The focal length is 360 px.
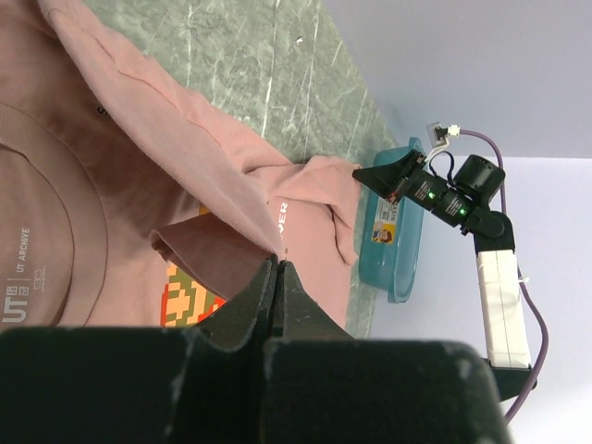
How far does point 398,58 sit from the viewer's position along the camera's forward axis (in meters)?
0.61

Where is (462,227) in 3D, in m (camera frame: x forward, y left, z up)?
(0.615, -0.286, -0.005)

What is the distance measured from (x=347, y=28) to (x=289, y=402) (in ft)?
2.05

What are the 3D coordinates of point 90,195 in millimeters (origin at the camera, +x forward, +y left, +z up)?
(236, 134, 19)

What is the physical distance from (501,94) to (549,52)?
12.9cm

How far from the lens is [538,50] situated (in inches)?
20.74

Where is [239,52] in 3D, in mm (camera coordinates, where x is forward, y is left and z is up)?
(363, 56, 174)

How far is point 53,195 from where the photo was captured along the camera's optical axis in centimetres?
21.7

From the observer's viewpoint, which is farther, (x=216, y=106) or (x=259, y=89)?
(x=259, y=89)

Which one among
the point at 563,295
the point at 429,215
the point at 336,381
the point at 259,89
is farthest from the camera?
the point at 429,215

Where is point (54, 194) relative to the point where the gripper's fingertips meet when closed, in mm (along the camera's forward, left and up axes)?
(68, 140, 36)

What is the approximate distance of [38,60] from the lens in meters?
0.20

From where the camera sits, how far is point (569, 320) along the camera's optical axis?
2.559ft

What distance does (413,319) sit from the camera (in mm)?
913

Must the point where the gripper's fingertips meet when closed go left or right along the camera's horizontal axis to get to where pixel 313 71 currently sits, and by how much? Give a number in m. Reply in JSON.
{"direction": "right", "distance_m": 0.032}

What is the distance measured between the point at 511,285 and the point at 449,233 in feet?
1.25

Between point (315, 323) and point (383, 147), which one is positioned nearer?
point (315, 323)

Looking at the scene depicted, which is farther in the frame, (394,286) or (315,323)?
(394,286)

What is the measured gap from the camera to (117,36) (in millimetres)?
226

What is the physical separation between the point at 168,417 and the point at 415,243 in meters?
0.94

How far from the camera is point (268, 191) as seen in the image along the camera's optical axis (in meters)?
0.42

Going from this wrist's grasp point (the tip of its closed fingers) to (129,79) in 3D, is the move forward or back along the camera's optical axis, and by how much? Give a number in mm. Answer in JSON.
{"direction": "forward", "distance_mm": 73}

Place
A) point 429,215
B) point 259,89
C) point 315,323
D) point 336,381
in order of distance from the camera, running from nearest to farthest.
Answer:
point 336,381, point 315,323, point 259,89, point 429,215

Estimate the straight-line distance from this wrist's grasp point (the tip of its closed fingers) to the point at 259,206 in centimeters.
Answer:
5.4

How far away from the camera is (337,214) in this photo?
60.3cm

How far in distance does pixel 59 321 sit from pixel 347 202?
1.542ft

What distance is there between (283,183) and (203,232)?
0.23 meters
